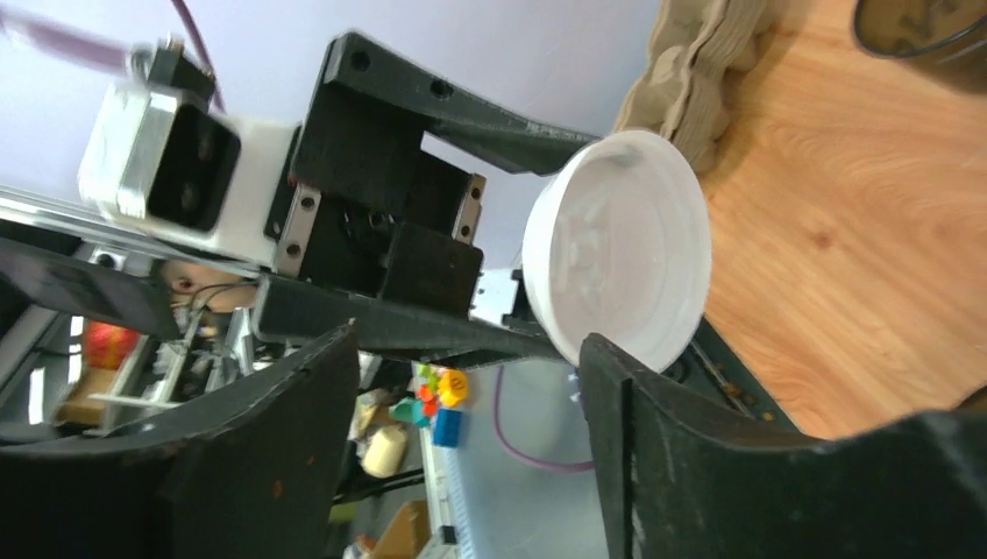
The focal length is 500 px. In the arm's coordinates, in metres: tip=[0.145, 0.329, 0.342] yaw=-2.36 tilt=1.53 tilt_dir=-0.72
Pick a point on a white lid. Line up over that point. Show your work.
White lid: pixel (618, 247)
Going straight down, the gripper lands at: (976, 474)
Error right in the image: about 0.018 m (measured parallel to the ground, though from here the point appears left of the landing spot)
Error up in the image: about 0.043 m
Image right, in the arm's axes = (cos(yaw), sin(yaw)) = (cos(-2.36), sin(-2.36)) = (-0.710, -0.704)
Image up, in the arm's axes = (-sin(yaw), cos(yaw)) = (0.704, -0.710)
Move = error right * image right + error up * image up = 0.018 * (-0.710, -0.704) + 0.043 * (0.704, -0.710) = (0.017, -0.043) m
New position = tip + move = (0.145, 0.329) + (0.017, -0.043) = (0.162, 0.286) m
Length of the move = sqrt(0.017^2 + (-0.043)^2) = 0.046 m
Lined up before moving (within 0.02 m)? 0.046 >= 0.02, so no
